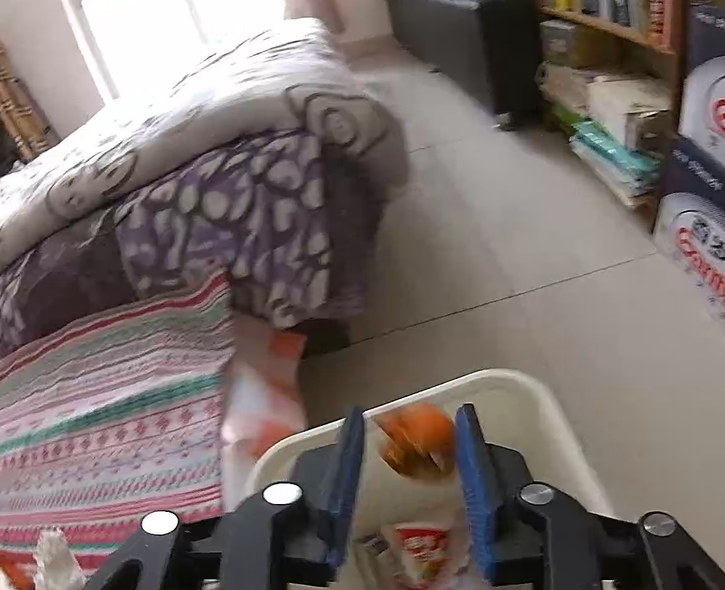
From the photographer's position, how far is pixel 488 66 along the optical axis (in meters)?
0.886

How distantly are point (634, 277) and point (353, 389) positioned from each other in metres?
0.518

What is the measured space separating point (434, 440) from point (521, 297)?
0.585 meters

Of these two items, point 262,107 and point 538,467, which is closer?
point 538,467

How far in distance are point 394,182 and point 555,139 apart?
2.179 ft

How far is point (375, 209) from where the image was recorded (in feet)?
1.760

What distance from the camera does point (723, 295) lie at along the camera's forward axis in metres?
0.450

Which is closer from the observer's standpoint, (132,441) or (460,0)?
(132,441)

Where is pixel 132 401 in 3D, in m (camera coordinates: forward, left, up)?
(0.341, 0.226, -0.097)

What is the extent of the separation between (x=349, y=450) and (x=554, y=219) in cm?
78.0

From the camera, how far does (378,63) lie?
6.142 feet

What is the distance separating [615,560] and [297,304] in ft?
1.410

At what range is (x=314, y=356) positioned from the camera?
680 millimetres

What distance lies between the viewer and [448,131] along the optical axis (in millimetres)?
1113

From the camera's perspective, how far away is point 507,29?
79.8cm

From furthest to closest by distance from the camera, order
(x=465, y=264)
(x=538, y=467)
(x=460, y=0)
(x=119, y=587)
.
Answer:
1. (x=460, y=0)
2. (x=465, y=264)
3. (x=538, y=467)
4. (x=119, y=587)

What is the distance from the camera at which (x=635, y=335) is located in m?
0.525

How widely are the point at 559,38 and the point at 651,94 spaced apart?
0.878ft

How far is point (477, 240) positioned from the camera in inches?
30.07

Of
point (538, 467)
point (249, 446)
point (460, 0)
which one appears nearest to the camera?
point (538, 467)

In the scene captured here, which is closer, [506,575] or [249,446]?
[506,575]

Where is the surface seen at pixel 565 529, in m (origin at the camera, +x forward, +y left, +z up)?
(0.059, -0.036, -0.043)

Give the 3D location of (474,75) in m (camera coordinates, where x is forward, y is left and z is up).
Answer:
(1.018, -0.300, 0.636)
